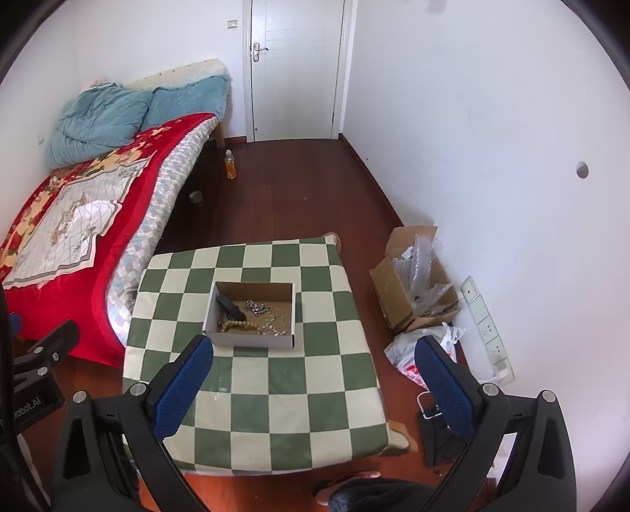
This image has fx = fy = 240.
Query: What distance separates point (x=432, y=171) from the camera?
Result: 97 cm
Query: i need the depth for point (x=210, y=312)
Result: 47 cm
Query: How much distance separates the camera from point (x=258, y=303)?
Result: 55 cm
